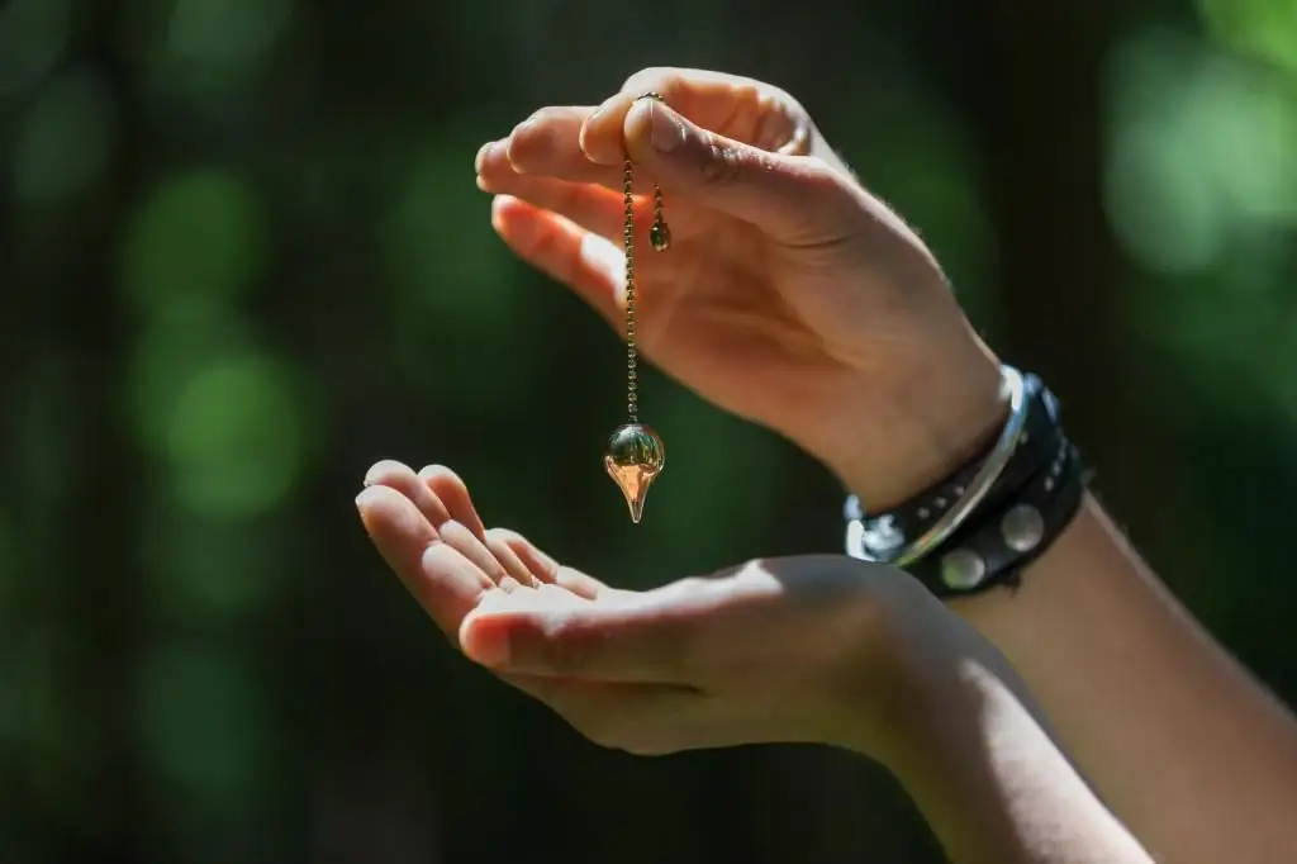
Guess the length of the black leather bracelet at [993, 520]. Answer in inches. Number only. 2.6
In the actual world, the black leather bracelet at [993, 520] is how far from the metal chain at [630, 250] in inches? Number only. 5.1
